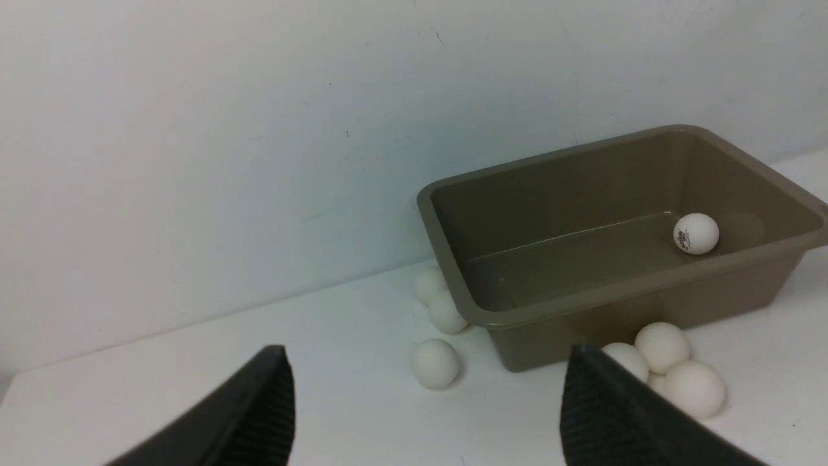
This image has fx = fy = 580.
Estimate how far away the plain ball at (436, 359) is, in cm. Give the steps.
Physical size ≈ 4.3 cm
Edge pixels: (436, 339), (436, 389)
Apparent size = 389 − 339 = 50 px
Distance = focal length × physical size ÷ apparent size = 580 × 4.3 ÷ 50 = 49.9 cm
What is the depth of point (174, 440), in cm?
8.1
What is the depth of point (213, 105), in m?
0.522
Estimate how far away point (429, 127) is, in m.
0.583
